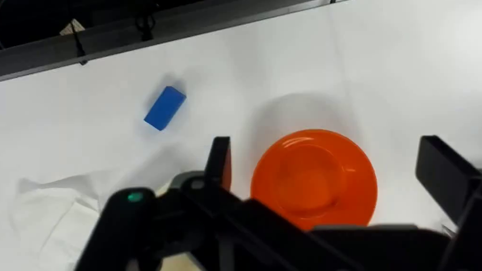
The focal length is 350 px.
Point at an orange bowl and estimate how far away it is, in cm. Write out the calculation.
Pixel: (315, 178)
Opposite edges: (250, 185), (375, 173)
Size in pixels = sqrt((375 - 250)**2 + (185 - 173)**2) = 126 px
Physical size ~ 17.5 cm
Depth = focal length * physical size / size in pixels = 350 * 17.5 / 126 = 48.6 cm
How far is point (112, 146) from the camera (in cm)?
53.3
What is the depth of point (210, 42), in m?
0.530
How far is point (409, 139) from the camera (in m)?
0.540
